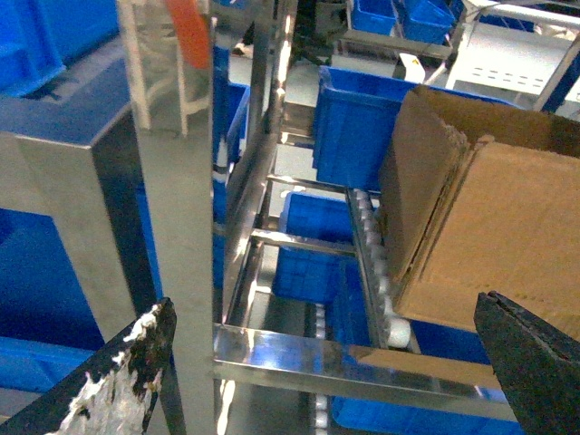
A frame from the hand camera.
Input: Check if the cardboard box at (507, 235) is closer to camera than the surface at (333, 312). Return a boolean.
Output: True
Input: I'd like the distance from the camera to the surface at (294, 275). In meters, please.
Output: Roughly 1.003 m from the viewpoint.
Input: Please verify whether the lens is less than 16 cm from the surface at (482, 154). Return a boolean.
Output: False
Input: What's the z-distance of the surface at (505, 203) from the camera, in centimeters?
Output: 31.6 cm, roughly.
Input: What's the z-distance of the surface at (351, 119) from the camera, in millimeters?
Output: 636 mm, roughly.
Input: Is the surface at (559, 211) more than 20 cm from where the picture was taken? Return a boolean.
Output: True
